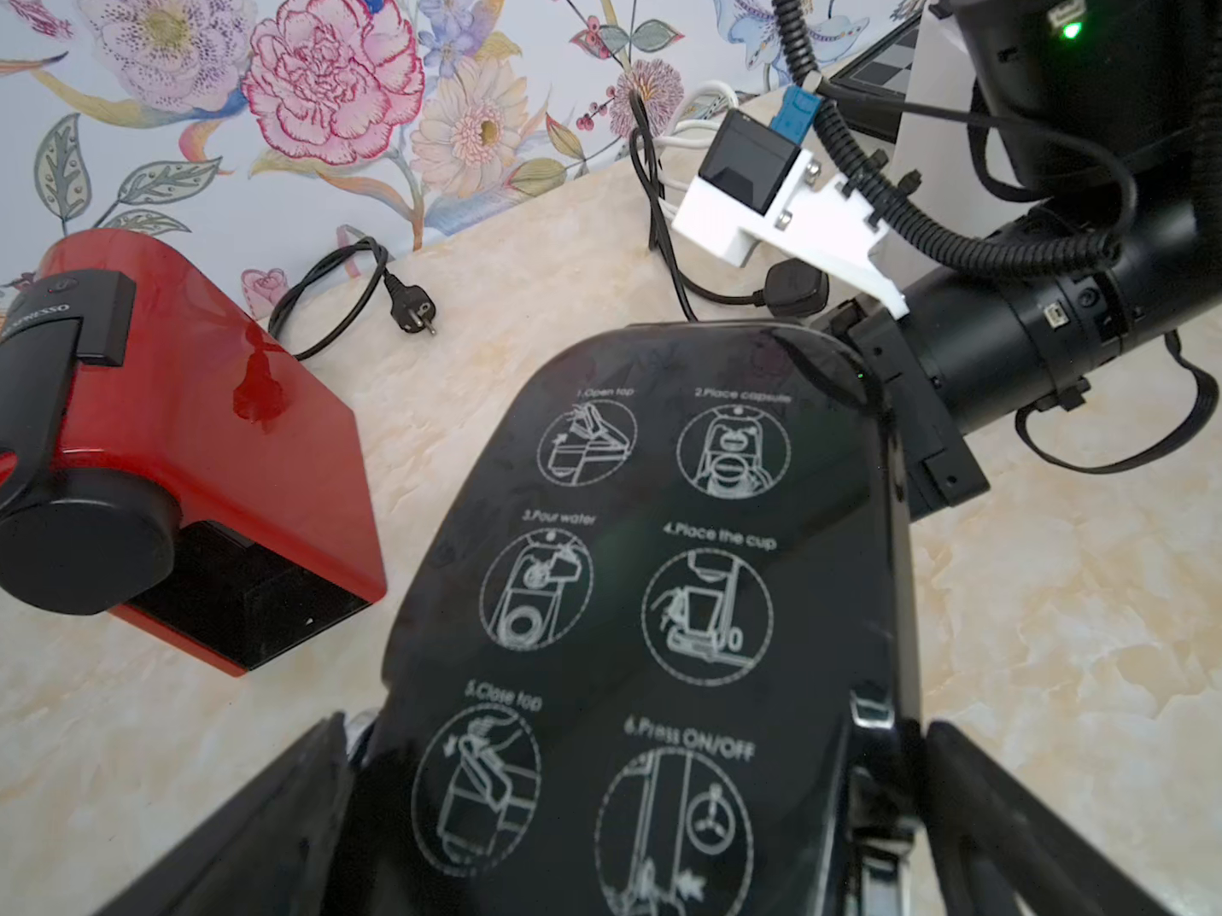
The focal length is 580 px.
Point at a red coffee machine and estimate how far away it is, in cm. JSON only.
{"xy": [157, 482], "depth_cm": 25.6}
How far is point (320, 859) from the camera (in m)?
0.09
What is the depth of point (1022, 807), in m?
0.07
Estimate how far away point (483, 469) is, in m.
0.12
